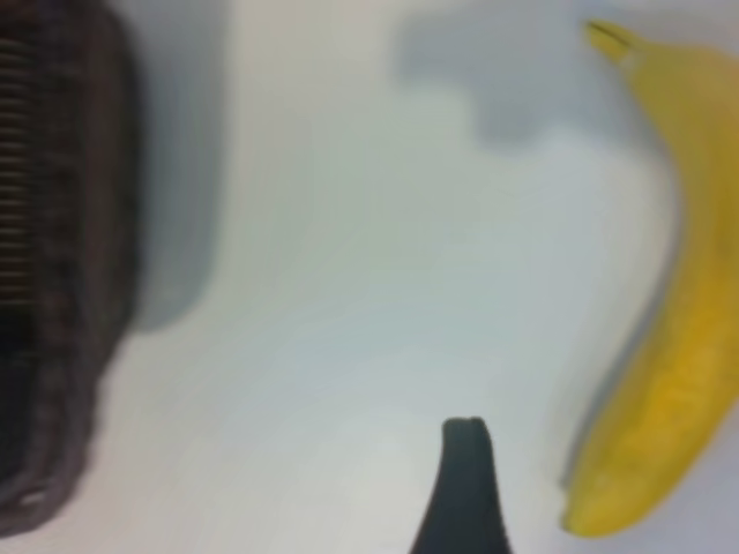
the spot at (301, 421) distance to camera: 30.7 cm
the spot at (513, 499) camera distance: 29.1 cm
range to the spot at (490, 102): 29.3 cm
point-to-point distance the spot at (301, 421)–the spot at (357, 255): 9.1 cm
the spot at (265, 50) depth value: 31.4 cm
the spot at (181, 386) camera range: 31.6 cm
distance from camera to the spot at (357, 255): 30.6 cm
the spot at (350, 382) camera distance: 30.4 cm
